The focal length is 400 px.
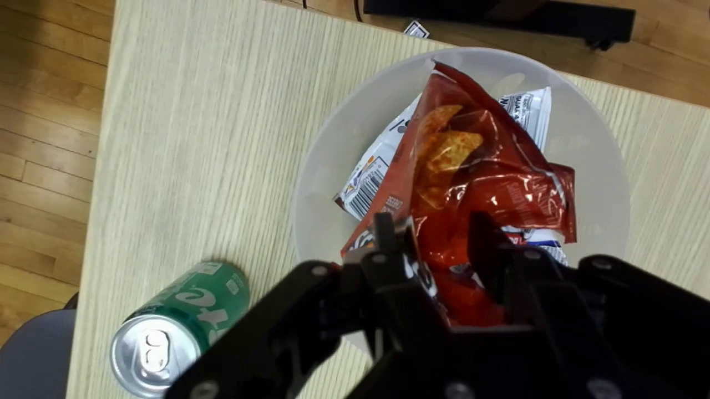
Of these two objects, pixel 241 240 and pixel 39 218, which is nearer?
pixel 241 240

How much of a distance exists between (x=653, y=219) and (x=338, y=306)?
0.325m

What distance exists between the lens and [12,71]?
39.48 inches

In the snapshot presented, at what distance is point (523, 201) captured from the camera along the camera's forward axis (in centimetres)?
16.8

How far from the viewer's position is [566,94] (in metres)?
0.232

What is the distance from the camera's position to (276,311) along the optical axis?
101 millimetres

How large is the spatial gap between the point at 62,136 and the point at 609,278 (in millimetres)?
1242

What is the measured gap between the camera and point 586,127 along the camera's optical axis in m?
0.239

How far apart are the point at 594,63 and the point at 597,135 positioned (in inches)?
36.87

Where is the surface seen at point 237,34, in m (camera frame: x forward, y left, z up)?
(0.304, 0.091, 0.121)

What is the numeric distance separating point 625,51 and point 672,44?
11.5 cm

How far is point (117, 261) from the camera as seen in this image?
0.333m

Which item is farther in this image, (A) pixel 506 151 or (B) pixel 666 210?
(B) pixel 666 210

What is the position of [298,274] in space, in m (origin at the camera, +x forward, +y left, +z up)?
(0.119, 0.018, -0.023)

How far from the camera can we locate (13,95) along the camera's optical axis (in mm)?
1011

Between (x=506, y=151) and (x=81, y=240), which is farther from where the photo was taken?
(x=81, y=240)

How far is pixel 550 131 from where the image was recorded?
0.262 m

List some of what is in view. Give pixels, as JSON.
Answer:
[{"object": "red bag", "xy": [460, 183]}]
